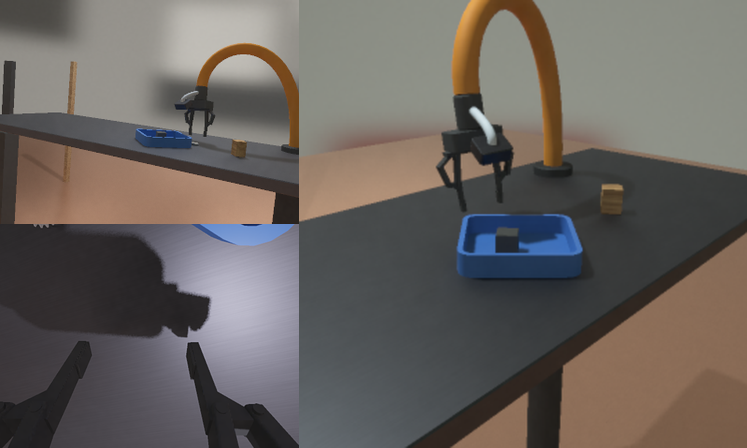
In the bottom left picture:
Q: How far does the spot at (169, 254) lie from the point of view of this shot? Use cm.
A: Around 11 cm
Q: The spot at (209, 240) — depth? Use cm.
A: Around 10 cm
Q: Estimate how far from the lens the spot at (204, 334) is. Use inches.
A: Around 5 in
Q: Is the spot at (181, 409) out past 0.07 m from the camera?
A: Yes
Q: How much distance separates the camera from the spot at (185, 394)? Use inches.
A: Around 6 in
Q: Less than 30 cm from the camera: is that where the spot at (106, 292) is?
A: Yes
